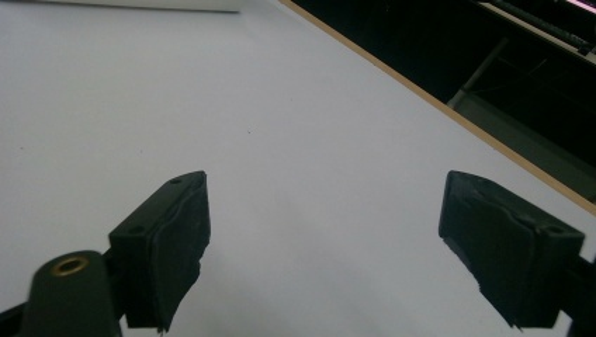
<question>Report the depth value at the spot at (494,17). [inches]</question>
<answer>36.4in from the camera.</answer>
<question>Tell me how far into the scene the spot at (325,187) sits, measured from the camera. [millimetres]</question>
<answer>Roughly 229mm.</answer>
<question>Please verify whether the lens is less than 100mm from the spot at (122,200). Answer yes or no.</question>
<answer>no</answer>
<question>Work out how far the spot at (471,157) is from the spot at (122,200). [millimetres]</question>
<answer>roughly 347mm</answer>
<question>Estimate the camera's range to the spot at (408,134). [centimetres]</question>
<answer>33.7cm, roughly.</answer>
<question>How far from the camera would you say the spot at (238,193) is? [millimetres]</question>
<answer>195mm, roughly.</answer>
